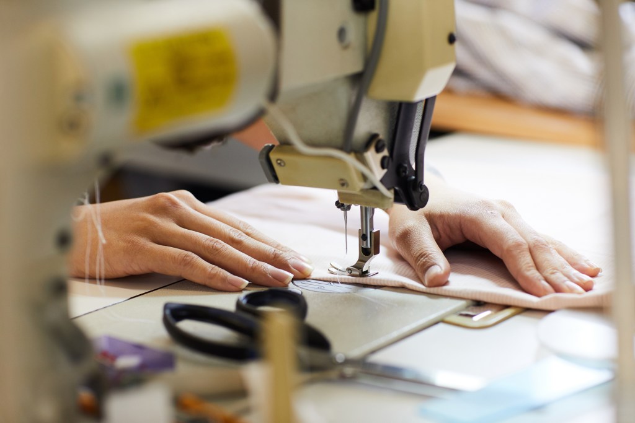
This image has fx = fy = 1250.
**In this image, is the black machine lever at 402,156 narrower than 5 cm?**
yes

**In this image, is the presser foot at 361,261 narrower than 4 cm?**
yes

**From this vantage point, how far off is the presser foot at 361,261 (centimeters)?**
About 89.9 cm from the camera.

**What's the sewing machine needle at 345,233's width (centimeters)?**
Looks like 0.2 cm.

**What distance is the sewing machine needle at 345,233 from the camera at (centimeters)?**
93.0 cm.

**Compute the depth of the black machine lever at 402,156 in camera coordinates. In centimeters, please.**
84.3 cm from the camera.

